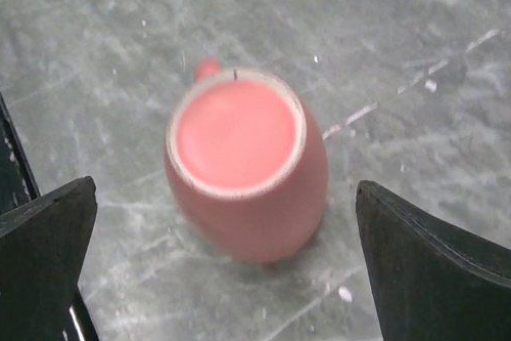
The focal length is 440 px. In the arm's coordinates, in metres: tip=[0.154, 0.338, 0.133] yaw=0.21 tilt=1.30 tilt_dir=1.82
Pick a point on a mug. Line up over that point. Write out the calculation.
Mug: at (246, 166)
Where the gripper would land: (239, 213)
Gap right in the image ≈ 0.005 m
Gap up in the image ≈ 0.016 m
Image right, in the arm's axes = (cos(yaw), sin(yaw)) = (cos(0.21), sin(0.21)) = (0.978, 0.208)
Image up, in the arm's axes = (-sin(yaw), cos(yaw)) = (-0.208, 0.978)
Move = gap right × image right + gap up × image up = 0.005 × (0.978, 0.208) + 0.016 × (-0.208, 0.978) = (0.002, 0.017) m
New position = tip + move = (0.154, 0.338) + (0.002, 0.017) = (0.156, 0.355) m
Length of the move = √(0.002² + 0.017²) = 0.017 m
Lined up already (within 0.02 m)? 0.017 < 0.02, so yes
